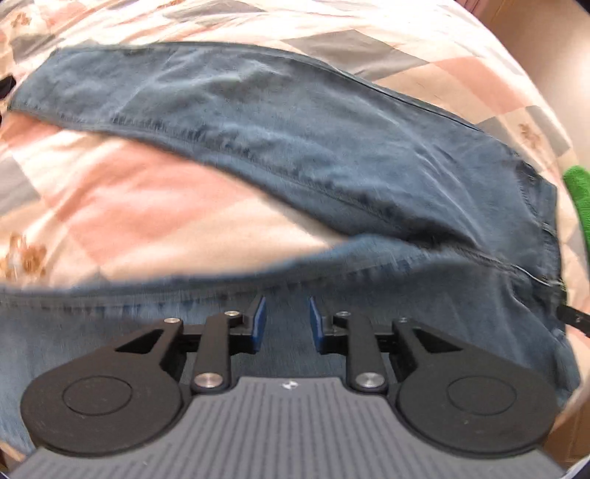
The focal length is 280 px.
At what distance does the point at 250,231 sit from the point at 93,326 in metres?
0.14

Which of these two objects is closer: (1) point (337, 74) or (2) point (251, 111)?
(2) point (251, 111)

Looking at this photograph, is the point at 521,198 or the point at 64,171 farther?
the point at 521,198

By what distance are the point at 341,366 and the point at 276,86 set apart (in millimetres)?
281

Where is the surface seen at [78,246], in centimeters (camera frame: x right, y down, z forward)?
(-17.6, 1.0, 17.7)

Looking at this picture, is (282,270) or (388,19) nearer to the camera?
(282,270)

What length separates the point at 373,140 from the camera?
258 millimetres

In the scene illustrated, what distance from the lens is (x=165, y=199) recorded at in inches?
7.88

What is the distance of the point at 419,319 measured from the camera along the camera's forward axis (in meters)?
0.19

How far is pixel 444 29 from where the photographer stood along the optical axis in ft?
1.40

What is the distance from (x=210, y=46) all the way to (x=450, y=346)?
0.40 m

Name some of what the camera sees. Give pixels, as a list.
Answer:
- green garment (577, 199)

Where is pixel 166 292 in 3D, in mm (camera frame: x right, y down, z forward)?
(-84, 39, 170)

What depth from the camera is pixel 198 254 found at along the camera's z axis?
18.4 cm

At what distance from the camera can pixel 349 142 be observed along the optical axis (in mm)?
252

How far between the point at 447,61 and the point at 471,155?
195 millimetres

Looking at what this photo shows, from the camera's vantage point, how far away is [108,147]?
0.720 feet

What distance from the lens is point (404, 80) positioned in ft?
1.03
